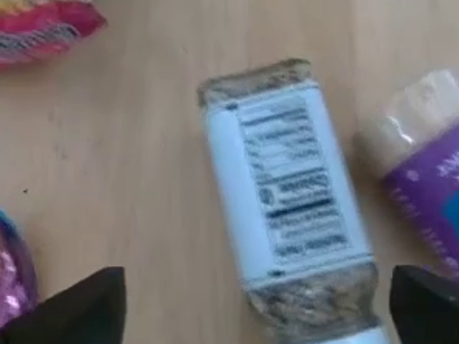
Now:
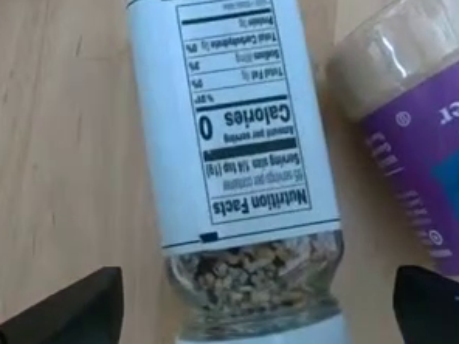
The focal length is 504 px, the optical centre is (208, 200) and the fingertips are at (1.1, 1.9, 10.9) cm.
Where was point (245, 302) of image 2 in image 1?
[308, 321]
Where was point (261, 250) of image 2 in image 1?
[315, 281]
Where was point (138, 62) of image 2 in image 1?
[213, 155]
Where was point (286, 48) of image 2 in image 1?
[319, 135]
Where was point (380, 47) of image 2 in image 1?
[390, 124]
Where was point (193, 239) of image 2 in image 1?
[264, 276]
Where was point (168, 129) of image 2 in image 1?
[238, 199]
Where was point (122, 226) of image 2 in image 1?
[208, 270]
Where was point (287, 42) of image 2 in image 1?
[320, 130]
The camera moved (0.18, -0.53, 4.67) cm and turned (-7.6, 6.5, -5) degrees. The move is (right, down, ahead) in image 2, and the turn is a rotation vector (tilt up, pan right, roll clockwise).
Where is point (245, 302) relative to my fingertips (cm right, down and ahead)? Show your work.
Match in image 1: (308, 321)
Lens distortion: small
With the camera's turn undone = (308, 321) rotated by (7.6, -6.5, 5) degrees = (240, 256)
Disparity in y = 256 - 302 = -46 px
Pixels from centre = 256 - 200 = 56 px
Depth = (focal length * move down - pixels from centre * move ahead) / disparity = (504 * (-0.53) - 56 * 4.67) / (-46) = (-267.12 - 261.52) / (-46) = -528.64 / (-46) = 11.5 cm
Right of the camera = (x - centre x) * depth / focal length = (245 - 208) * 11.5 / 504 = 0.8 cm
Down from the camera = (y - centre y) * depth / focal length = (302 - 200) * 11.5 / 504 = 2.3 cm
From the fingertips = (right, down, depth) - fingertips = (0.8, 2.3, 11.5) - (1.1, 1.9, 10.9) = (-0.3, 0.4, 0.6) cm
If I closed now, would that point be between the fingertips? yes
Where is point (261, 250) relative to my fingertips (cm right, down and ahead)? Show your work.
Match in image 1: (315, 281)
Lens distortion: small
With the camera's turn undone = (315, 281) rotated by (7.6, -6.5, 5) degrees = (251, 219)
Disparity in y = 219 - 250 = -31 px
Pixels from centre = 219 - 200 = 19 px
Depth = (focal length * move down - pixels from centre * move ahead) / disparity = (504 * (-0.53) - 19 * 4.67) / (-31) = (-267.12 - 88.73) / (-31) = -355.85 / (-31) = 11.5 cm
Right of the camera = (x - centre x) * depth / focal length = (261 - 208) * 11.5 / 504 = 1.2 cm
Down from the camera = (y - centre y) * depth / focal length = (250 - 200) * 11.5 / 504 = 1.1 cm
From the fingertips = (right, down, depth) - fingertips = (1.2, 1.1, 11.5) - (1.1, 1.9, 10.9) = (0.1, -0.8, 0.6) cm
If I closed now, would that point be between the fingertips? maybe
